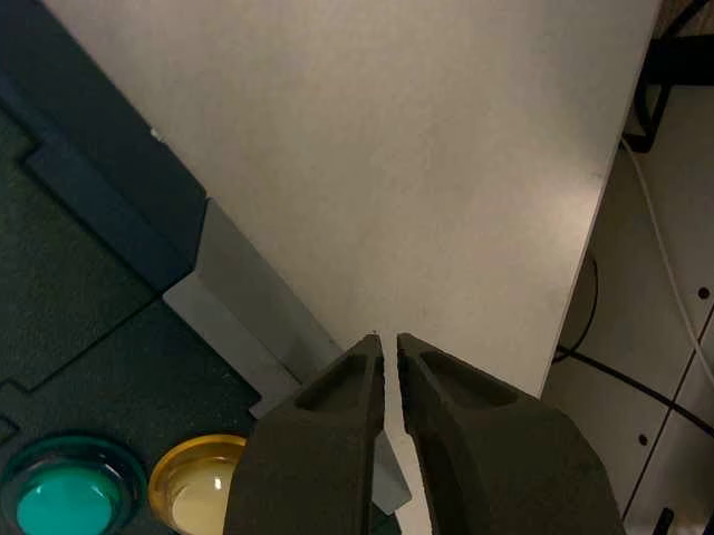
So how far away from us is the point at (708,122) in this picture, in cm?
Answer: 38 cm
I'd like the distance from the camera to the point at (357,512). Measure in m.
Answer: 0.07 m
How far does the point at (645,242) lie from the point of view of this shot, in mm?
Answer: 431 mm
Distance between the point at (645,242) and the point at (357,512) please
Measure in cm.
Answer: 45 cm
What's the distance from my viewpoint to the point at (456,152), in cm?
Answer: 20 cm
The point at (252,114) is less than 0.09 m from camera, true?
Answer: No
